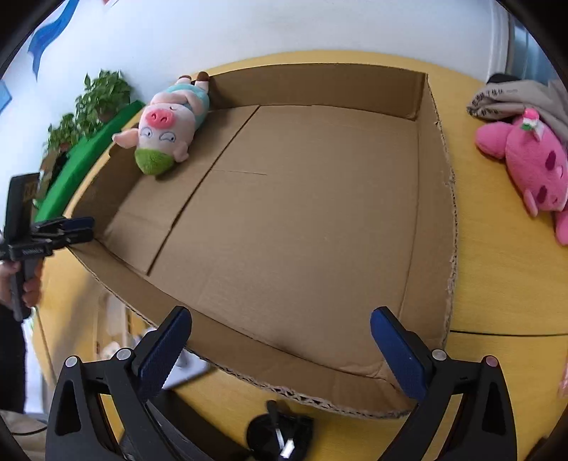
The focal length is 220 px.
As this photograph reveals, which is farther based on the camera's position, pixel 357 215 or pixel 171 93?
pixel 171 93

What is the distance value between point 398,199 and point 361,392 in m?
0.182

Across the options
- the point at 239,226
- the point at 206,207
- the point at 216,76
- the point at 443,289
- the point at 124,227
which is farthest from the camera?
the point at 216,76

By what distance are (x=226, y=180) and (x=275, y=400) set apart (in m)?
0.248

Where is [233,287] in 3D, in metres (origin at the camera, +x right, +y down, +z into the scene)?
(-0.044, 0.039, 0.197)

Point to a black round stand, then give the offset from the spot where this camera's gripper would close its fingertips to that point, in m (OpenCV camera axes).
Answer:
(280, 433), offset (-0.001, 0.104, -0.011)

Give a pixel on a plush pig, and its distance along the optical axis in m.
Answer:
(167, 128), 0.256 m

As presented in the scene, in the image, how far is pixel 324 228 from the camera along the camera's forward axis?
0.202m

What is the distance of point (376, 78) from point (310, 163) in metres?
0.174

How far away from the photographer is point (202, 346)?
0.397ft

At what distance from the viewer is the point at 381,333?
9.3 cm

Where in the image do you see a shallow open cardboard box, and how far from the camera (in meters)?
(302, 220), 0.212 meters

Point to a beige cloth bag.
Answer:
(522, 99)

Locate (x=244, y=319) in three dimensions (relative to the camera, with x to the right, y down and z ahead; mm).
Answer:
(-31, 65, 181)

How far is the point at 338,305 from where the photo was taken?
0.557 feet

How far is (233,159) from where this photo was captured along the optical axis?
279mm

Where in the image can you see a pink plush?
(529,163)

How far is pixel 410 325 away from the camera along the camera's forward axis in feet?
0.412

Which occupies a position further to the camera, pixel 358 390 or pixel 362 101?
pixel 362 101

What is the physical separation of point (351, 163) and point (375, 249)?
0.361 ft

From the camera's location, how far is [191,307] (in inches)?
7.74

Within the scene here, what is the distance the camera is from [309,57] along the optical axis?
1.577ft
